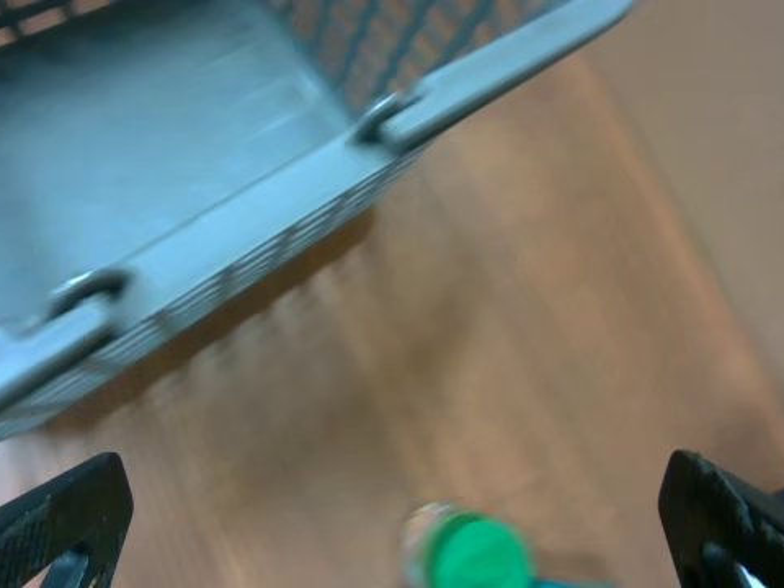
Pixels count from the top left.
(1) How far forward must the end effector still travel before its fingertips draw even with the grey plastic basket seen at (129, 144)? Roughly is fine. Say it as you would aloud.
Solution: thirty-two centimetres
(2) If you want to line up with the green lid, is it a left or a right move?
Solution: right
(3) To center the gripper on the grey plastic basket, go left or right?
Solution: left
